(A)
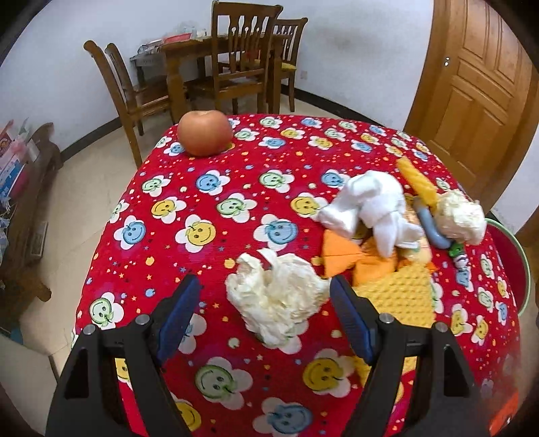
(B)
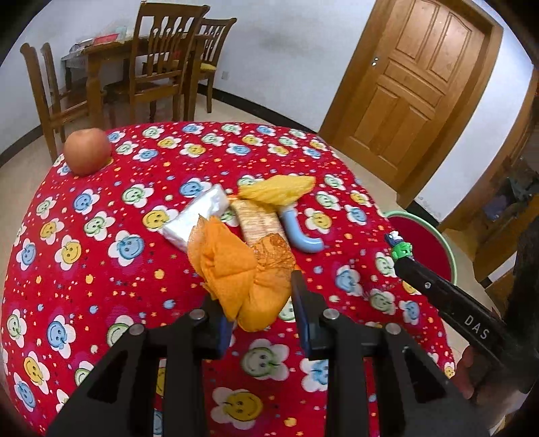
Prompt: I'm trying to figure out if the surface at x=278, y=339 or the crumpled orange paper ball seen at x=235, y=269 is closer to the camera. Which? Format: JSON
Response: {"estimate": "crumpled orange paper ball seen at x=235, y=269"}

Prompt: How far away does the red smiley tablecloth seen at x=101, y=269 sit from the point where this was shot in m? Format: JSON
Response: {"estimate_m": 0.141}

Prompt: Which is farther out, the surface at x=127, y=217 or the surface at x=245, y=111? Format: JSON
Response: {"estimate": "surface at x=245, y=111"}

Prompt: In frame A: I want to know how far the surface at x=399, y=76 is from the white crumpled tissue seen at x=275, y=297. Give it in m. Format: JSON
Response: {"estimate_m": 1.772}

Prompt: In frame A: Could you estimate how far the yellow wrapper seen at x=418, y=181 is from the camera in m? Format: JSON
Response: {"estimate_m": 0.175}

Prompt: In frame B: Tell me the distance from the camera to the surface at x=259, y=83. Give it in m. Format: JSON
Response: {"estimate_m": 1.580}

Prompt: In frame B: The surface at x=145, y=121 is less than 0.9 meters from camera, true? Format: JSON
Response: {"estimate": false}

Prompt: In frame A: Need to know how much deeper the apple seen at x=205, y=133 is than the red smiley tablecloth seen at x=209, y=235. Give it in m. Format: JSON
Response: {"estimate_m": 0.055}

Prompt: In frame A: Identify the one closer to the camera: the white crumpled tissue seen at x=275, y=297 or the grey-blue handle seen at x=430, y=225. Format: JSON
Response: {"estimate": "white crumpled tissue"}

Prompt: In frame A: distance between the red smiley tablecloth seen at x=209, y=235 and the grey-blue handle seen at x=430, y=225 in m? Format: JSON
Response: {"estimate_m": 0.233}

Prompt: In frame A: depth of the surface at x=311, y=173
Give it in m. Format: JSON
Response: {"estimate_m": 0.242}

